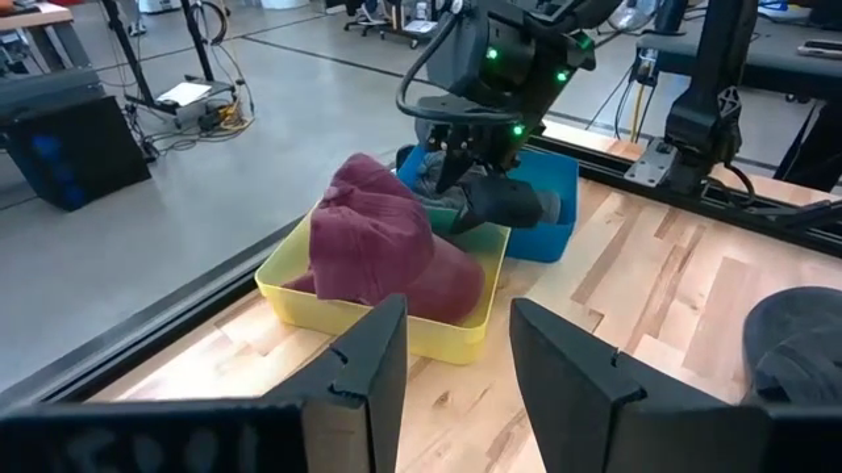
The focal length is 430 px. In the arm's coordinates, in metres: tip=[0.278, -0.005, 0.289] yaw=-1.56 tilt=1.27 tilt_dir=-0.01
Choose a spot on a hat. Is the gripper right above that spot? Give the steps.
Hat: at (382, 256)
Where the gripper would land: below the image
Gap right in the image ≈ -0.040 m
Gap up in the image ≈ 0.248 m
Image right, in the arm's axes = (cos(yaw), sin(yaw)) = (cos(-1.56), sin(-1.56)) = (0.011, -1.000)
Image up, in the arm's axes = (-sin(yaw), cos(yaw)) = (1.000, 0.011)
Move = gap right * image right + gap up * image up = -0.040 * (0.011, -1.000) + 0.248 * (1.000, 0.011) = (0.248, 0.043) m
Target = tip + move = (0.278, -0.005) + (0.248, 0.043) = (0.526, 0.038) m
Length of the move = sqrt(0.248^2 + 0.043^2) = 0.252 m
Lined up (within 0.02 m)? 0.252 >= 0.02, so no
